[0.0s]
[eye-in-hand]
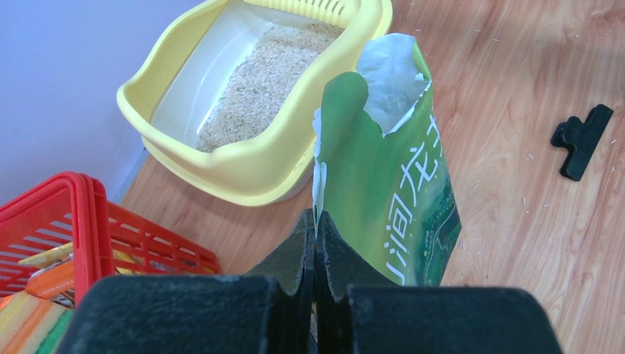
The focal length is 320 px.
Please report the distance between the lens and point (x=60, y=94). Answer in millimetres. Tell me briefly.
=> Roughly 451 mm from the viewpoint.
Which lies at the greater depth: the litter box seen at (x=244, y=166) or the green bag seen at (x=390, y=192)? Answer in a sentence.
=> My answer is the litter box.
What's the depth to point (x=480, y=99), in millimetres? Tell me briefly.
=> 433 mm, roughly.
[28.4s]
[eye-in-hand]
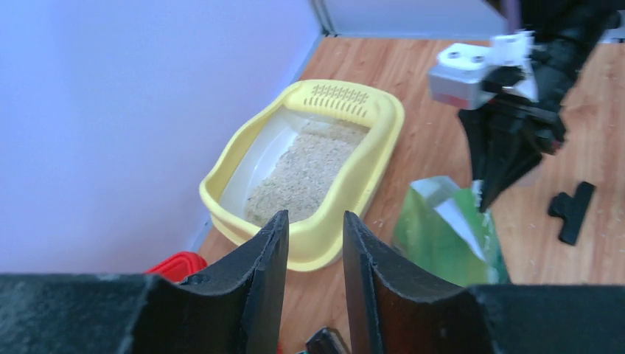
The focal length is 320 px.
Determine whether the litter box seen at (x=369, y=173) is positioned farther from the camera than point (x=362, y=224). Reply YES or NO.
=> YES
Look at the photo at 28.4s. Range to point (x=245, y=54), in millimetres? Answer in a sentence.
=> Its depth is about 702 mm.
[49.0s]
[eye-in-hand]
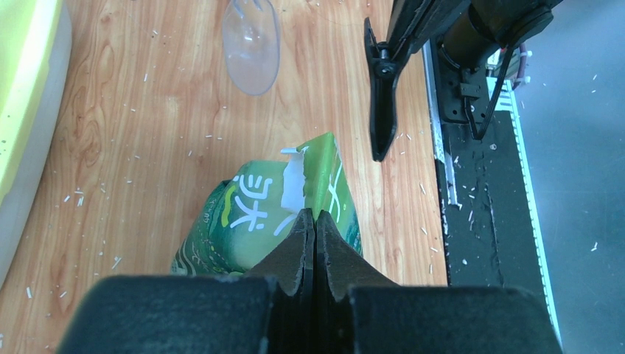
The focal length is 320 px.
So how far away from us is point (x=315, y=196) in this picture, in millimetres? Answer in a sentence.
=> It's roughly 138 mm from the lens.
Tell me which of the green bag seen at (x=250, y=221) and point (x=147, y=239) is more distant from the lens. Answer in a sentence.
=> Point (x=147, y=239) sits farther back.
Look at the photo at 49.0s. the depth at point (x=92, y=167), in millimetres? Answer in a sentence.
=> Its depth is about 290 mm.
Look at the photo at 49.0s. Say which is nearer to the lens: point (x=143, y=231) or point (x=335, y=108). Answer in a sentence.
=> Point (x=143, y=231) is closer.
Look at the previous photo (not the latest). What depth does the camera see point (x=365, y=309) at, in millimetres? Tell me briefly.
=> Roughly 75 mm.
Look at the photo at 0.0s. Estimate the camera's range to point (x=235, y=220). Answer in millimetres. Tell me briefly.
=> 477 mm.
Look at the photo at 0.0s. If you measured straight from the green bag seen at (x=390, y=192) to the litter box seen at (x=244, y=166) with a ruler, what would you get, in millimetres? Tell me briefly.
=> Close to 183 mm.
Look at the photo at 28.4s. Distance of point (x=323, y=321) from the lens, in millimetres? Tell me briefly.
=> 512 mm from the camera.
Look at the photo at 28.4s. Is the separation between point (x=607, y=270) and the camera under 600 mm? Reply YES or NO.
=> YES
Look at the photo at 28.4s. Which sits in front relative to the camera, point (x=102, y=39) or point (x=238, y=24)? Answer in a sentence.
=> Point (x=102, y=39) is nearer.
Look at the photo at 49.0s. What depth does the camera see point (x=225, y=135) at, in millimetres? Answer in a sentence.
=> The camera is 326 mm from point (x=225, y=135).
